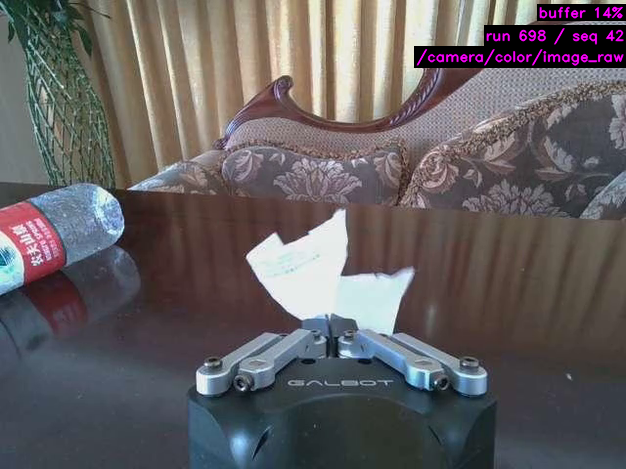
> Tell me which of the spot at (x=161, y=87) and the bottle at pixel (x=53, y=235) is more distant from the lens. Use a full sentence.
Of the spot at (x=161, y=87) and the bottle at pixel (x=53, y=235), the more distant from the viewpoint is the spot at (x=161, y=87).
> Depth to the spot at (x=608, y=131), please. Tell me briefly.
The spot at (x=608, y=131) sits 1.08 meters from the camera.
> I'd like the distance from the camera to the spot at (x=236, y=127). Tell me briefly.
The camera depth at the spot at (x=236, y=127) is 1.67 meters.
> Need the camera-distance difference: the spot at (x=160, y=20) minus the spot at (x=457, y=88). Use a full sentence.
The distance from the camera to the spot at (x=160, y=20) minus the distance to the spot at (x=457, y=88) comes out to 0.70 meters.
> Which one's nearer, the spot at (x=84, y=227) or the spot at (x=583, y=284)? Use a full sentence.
In the comparison between the spot at (x=84, y=227) and the spot at (x=583, y=284), the closer to the camera is the spot at (x=583, y=284).
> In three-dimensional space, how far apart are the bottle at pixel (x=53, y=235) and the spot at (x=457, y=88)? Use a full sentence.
From the bottle at pixel (x=53, y=235) to the spot at (x=457, y=88) it is 1.45 meters.
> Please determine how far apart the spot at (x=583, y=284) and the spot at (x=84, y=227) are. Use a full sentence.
Between the spot at (x=583, y=284) and the spot at (x=84, y=227), the distance is 0.40 meters.
